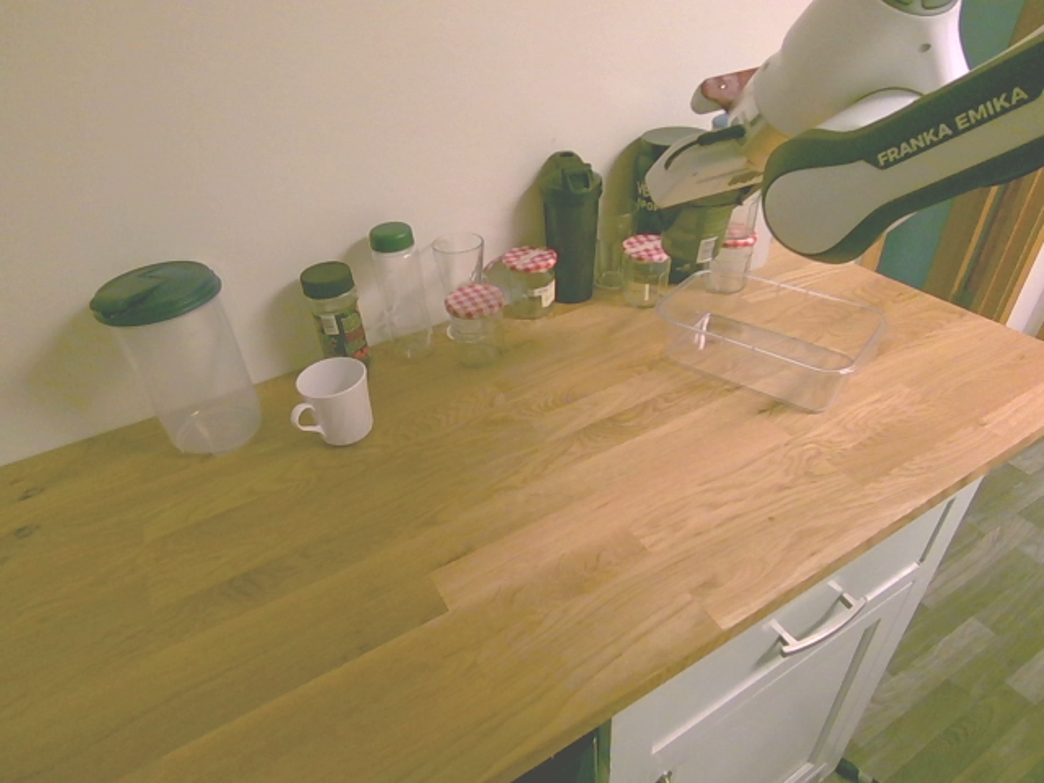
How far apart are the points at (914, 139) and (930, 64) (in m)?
0.109
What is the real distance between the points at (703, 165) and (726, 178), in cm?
6.1
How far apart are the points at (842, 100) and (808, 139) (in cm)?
8.4
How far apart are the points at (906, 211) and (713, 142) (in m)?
0.206
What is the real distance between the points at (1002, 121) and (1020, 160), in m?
0.024
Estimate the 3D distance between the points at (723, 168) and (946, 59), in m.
0.194
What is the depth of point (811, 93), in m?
0.499
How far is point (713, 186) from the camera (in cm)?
64.1
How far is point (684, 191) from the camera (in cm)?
62.6
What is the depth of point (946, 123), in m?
0.366
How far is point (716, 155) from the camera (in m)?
0.585
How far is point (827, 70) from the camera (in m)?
0.477
